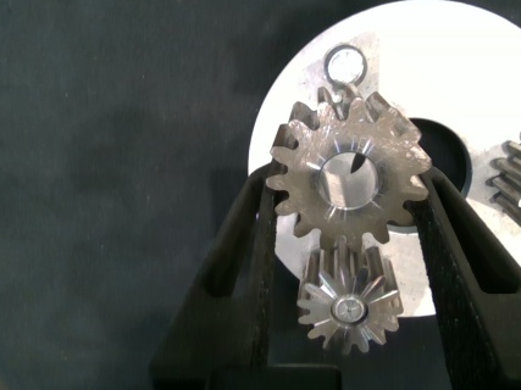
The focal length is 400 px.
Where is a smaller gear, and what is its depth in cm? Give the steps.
Position in the image: (348, 290)
Opposite edges: (298, 301), (397, 294)
Span in pixels = √((397 − 298)² + (301 − 294)²) = 99 px
Actual span ≈ 4.0 cm
Distance = focal length × actual span / span in pixels = 400 × 4.0 / 99 = 16.2 cm
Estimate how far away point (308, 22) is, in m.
0.156
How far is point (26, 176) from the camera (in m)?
0.187
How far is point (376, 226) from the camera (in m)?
0.106
